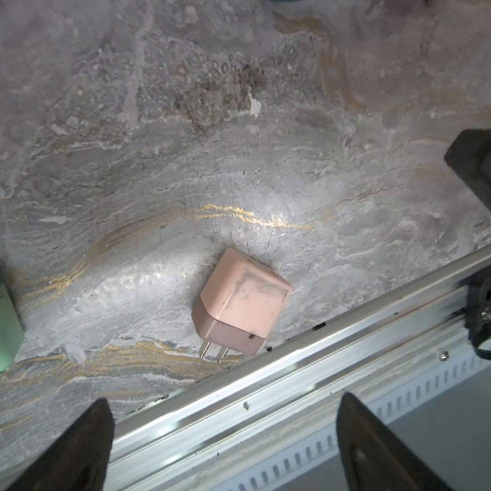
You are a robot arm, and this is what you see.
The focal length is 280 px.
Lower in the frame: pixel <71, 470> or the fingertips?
Pixel <71, 470> is lower in the frame.
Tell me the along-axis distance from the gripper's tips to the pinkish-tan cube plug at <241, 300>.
Roughly 5.5 centimetres ahead of the tips.
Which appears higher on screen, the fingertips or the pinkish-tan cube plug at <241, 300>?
In the picture, the pinkish-tan cube plug at <241, 300> appears higher than the fingertips.
